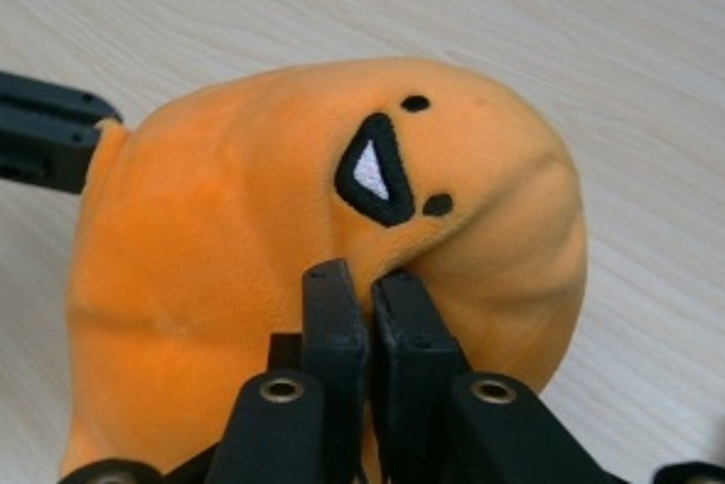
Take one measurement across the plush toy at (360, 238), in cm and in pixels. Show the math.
Physical size: about 10.1 cm
Endpoints: (70, 304), (579, 190)
Size in pixels = sqrt((579 - 70)^2 + (304 - 190)^2) = 522 px
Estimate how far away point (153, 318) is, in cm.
10.1
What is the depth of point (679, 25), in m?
0.317
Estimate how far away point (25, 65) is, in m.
0.349
